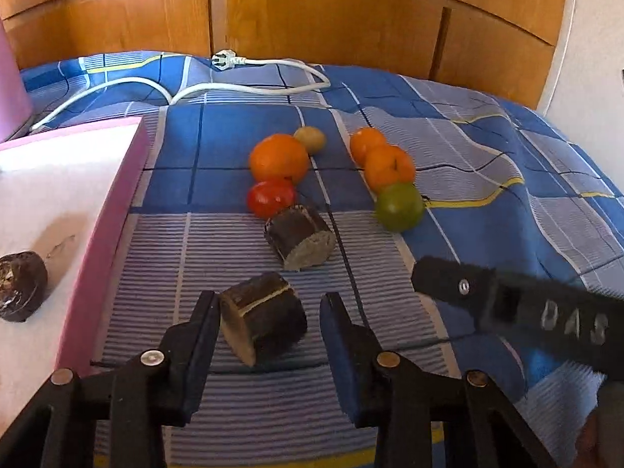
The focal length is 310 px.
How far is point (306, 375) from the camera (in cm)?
12.3
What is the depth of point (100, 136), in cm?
22.6
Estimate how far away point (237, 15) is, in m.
0.384
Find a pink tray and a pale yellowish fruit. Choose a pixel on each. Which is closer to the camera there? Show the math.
Pink tray: pixel (54, 193), depth ≈ 20.1 cm
Pale yellowish fruit: pixel (314, 141), depth ≈ 24.8 cm
Compare the depths: 20.1 < 24.8
Closer: pink tray
